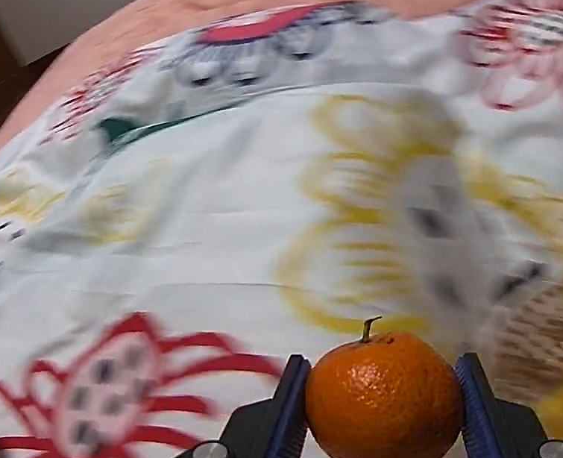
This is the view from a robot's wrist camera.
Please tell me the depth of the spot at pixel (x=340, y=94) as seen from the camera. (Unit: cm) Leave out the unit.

27.7

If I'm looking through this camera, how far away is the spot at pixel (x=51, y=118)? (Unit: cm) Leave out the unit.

62.2

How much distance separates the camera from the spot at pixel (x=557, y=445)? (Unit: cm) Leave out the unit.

6.4

